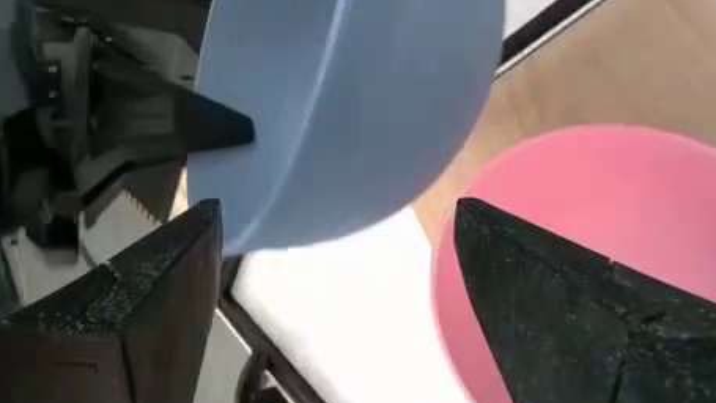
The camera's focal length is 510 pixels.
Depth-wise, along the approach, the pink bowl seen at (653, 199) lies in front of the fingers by 0.108 metres.
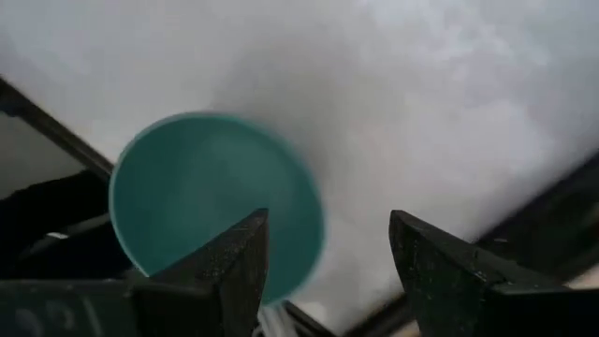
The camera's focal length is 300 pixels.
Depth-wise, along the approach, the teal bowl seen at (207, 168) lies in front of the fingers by 0.141 metres.
